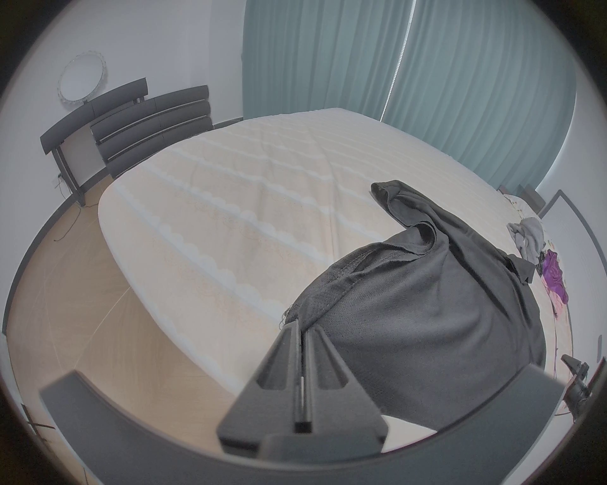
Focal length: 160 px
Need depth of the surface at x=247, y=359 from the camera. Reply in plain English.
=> The camera sees the surface at x=247, y=359 at a depth of 0.114 meters.
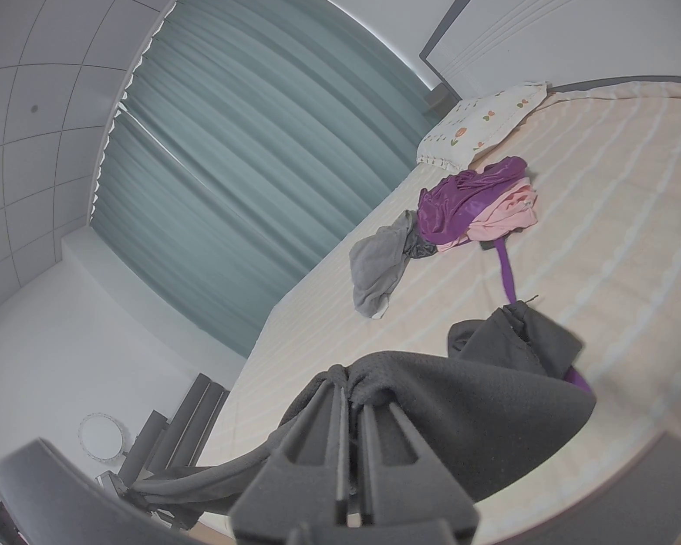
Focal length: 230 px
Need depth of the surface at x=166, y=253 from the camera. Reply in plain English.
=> The camera sees the surface at x=166, y=253 at a depth of 2.011 meters.
